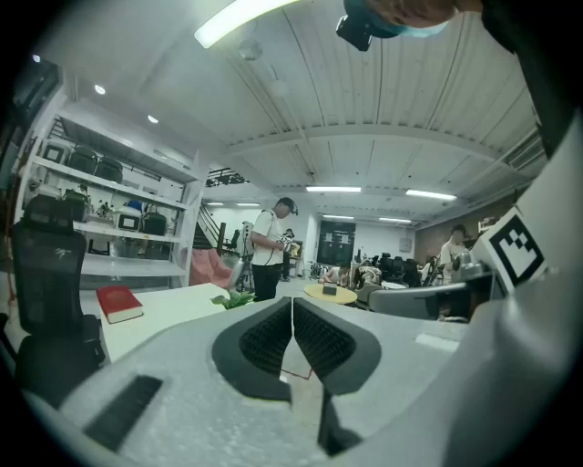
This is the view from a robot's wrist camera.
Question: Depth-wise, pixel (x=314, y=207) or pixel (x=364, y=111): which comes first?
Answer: pixel (x=364, y=111)

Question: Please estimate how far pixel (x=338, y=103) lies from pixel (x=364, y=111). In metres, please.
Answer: about 0.37 m

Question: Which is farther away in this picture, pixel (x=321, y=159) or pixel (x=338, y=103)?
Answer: pixel (x=321, y=159)

